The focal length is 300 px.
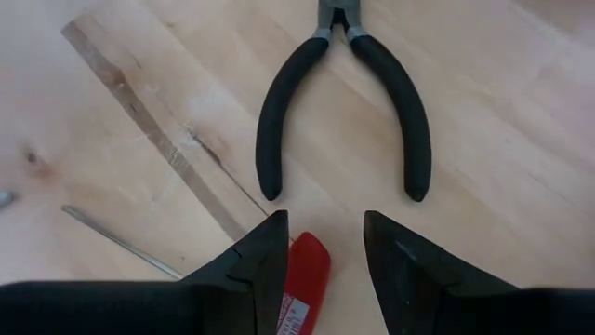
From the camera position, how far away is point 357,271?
4.79 inches

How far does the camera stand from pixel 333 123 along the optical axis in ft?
0.45

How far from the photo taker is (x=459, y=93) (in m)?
0.14

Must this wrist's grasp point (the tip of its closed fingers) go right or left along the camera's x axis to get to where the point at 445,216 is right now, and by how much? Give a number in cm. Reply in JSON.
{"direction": "right", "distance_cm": 5.0}

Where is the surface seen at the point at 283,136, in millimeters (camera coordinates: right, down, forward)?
(-7, -15, 139)

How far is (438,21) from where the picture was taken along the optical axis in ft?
0.48

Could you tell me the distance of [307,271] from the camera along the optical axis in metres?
0.11

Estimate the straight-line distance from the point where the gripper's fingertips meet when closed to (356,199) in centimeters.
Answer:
2.5

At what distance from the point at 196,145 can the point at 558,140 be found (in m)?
0.16

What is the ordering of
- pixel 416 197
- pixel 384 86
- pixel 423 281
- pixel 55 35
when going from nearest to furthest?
1. pixel 423 281
2. pixel 416 197
3. pixel 384 86
4. pixel 55 35

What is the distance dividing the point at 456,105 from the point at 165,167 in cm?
13.7

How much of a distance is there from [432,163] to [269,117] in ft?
0.24

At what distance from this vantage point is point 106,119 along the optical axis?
0.492 feet

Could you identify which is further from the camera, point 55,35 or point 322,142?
point 55,35

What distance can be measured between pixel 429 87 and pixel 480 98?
0.02m

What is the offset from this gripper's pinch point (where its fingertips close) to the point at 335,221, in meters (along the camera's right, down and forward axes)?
(0.005, 0.004, 0.018)

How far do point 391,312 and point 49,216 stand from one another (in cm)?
15.5

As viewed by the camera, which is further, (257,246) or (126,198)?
(126,198)

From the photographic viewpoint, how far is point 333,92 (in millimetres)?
142

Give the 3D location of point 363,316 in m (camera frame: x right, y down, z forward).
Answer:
(0.025, 0.058, 0.117)

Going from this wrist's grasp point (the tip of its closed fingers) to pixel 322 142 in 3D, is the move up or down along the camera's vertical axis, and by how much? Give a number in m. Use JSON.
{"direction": "up", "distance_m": 0.030}

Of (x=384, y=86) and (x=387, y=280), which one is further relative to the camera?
(x=384, y=86)

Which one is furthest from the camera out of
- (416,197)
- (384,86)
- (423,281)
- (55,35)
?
(55,35)

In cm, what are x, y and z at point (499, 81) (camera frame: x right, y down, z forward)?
(9.2, -4.0, 13.6)

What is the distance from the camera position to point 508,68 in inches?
5.40

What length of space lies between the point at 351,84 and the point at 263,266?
4.10 inches

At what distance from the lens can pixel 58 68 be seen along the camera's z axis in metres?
0.16
